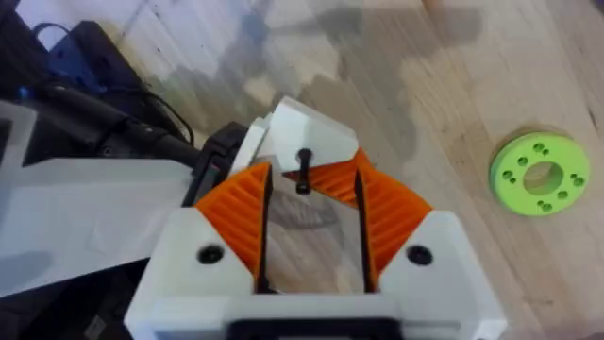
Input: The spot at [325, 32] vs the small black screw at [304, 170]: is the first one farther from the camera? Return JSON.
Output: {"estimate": true}
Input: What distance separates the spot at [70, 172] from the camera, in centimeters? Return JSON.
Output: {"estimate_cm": 14.2}
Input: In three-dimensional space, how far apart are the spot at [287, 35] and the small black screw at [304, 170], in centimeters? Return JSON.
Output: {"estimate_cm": 20.2}
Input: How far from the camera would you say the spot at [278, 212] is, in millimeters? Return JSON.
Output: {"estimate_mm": 421}
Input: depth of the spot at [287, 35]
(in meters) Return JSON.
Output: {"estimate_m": 0.347}
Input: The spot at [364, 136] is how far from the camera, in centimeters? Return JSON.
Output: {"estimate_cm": 37.5}
